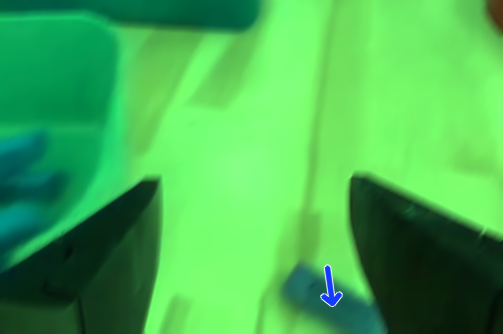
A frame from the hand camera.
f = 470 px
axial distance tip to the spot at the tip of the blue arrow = 3.1in
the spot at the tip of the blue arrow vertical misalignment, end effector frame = down by 4.0in
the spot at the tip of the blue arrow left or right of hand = right
